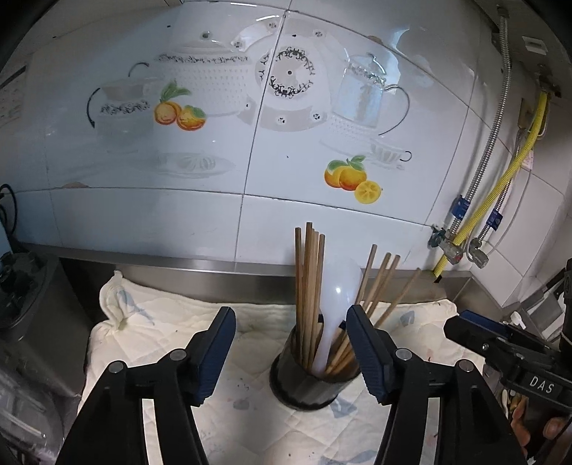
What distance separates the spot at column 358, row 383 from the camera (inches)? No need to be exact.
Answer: approx. 12 inches
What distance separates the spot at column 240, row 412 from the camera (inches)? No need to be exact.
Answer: approx. 9 inches
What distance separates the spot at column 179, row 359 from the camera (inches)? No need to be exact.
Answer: approx. 3 inches
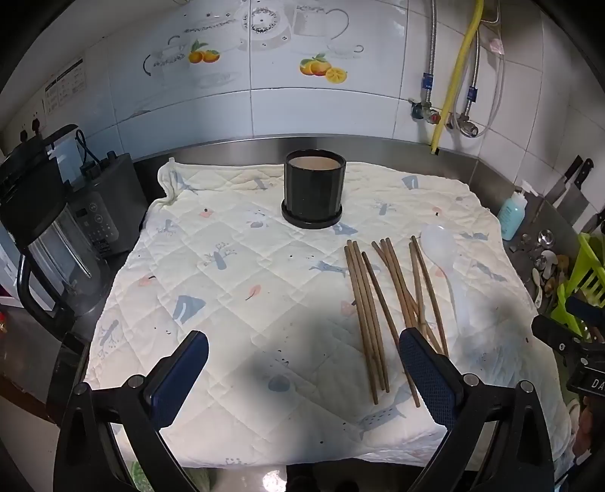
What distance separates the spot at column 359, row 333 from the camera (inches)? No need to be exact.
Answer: approx. 11 inches
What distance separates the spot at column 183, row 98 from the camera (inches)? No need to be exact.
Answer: approx. 14 inches
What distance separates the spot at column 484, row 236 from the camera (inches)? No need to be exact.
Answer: approx. 16 inches
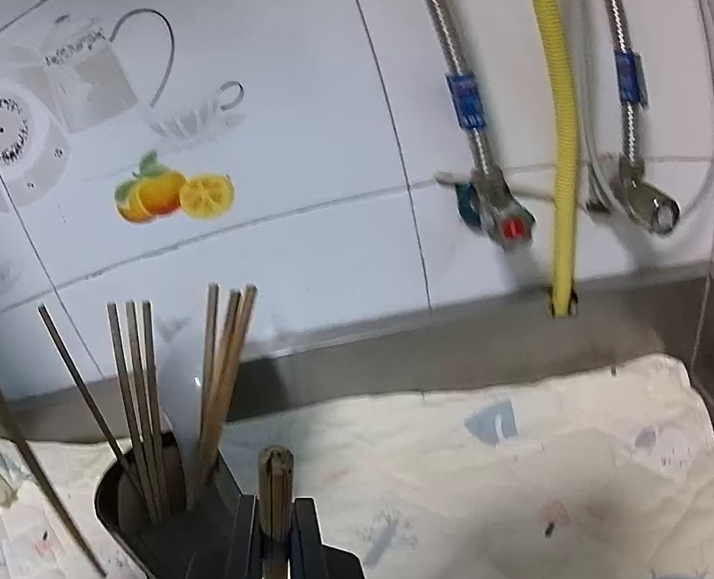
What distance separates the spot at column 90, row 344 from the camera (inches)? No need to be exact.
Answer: approx. 16 inches
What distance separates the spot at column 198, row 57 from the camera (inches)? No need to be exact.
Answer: approx. 12 inches
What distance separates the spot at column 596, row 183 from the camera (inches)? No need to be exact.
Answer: approx. 14 inches
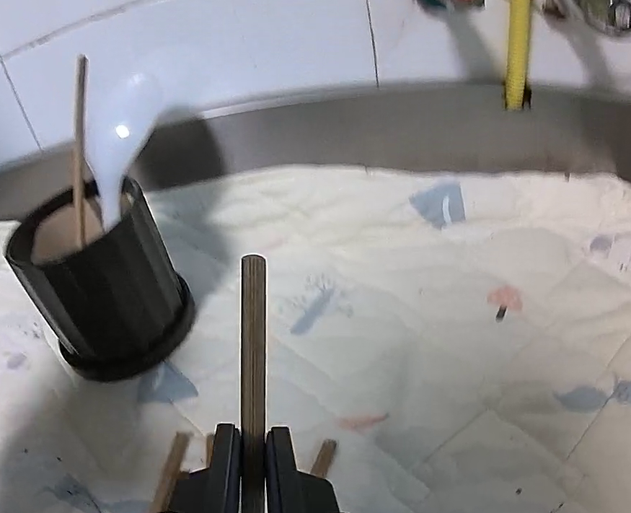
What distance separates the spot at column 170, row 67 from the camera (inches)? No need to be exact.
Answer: approx. 14 inches
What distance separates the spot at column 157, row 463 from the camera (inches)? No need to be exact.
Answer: approx. 9 inches
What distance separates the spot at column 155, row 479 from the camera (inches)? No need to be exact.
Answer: approx. 9 inches
